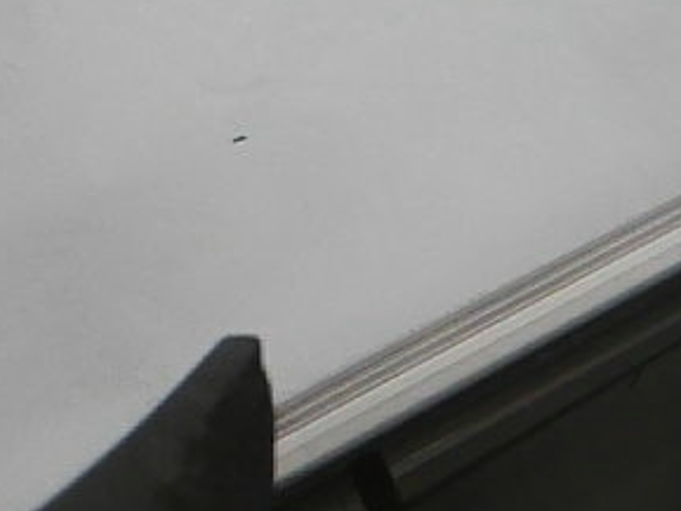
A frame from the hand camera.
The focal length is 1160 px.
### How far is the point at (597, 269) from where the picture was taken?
About 31.0 centimetres

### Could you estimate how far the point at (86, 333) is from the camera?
About 28.6 centimetres

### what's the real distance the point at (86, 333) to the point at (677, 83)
About 16.1 centimetres

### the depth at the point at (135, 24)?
About 26.4 centimetres

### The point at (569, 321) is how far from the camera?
About 31.1 centimetres

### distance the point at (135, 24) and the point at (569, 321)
About 13.5 centimetres

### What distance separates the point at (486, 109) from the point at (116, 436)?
About 11.8 centimetres

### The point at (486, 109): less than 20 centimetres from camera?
No

